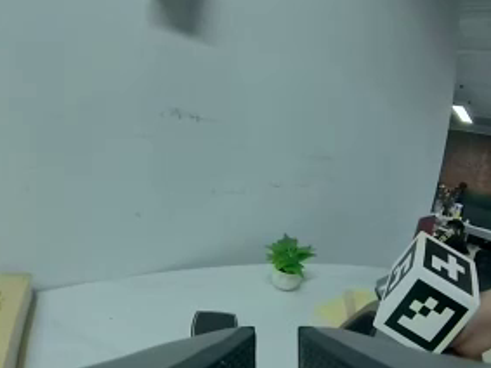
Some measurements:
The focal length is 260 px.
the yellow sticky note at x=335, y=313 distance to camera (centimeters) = 46
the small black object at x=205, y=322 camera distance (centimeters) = 36
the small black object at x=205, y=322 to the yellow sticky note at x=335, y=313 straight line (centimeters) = 24
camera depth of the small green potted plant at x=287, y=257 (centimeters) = 50
